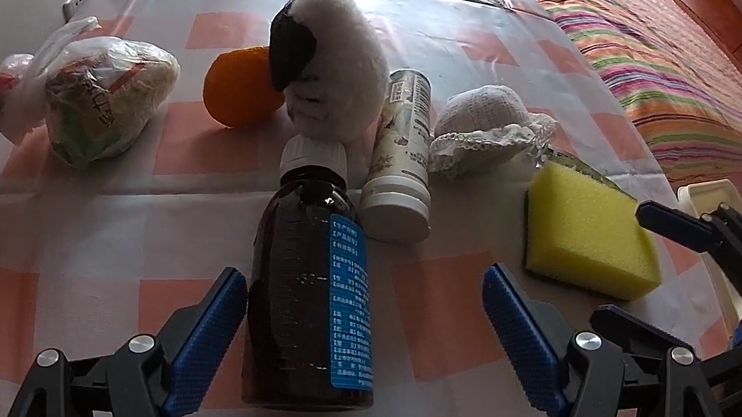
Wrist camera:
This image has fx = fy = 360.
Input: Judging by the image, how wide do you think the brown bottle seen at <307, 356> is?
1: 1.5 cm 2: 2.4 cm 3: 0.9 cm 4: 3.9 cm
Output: 4
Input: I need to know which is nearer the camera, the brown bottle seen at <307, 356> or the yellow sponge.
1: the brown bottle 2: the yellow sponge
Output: 1
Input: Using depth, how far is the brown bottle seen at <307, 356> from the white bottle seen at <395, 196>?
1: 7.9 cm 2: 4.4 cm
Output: 1
